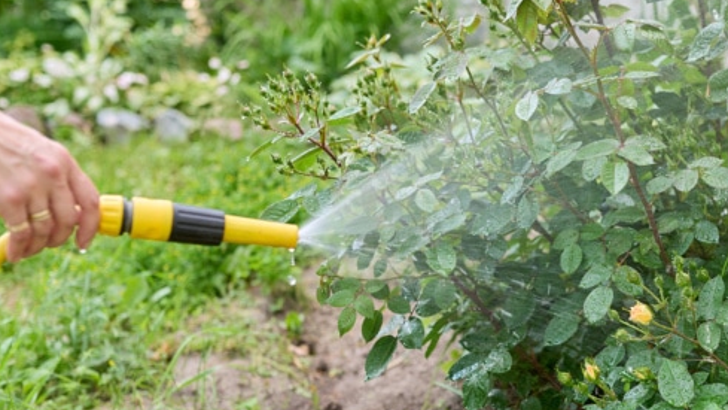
From the viewpoint of this photo, the hose nozzle at pixel (189, 224) is 100.5 cm away.
Seen from the camera, the spot at (422, 136) lies at a depth of 112.7 cm.
A straight line from the spot at (444, 160) to the hose nozzle at pixel (189, 224) would be 22.9 cm long.
The distance from the camera to the spot at (529, 367) comes out to 120.4 cm.
From the lens, the spot at (444, 160) is about 111.7 cm away.
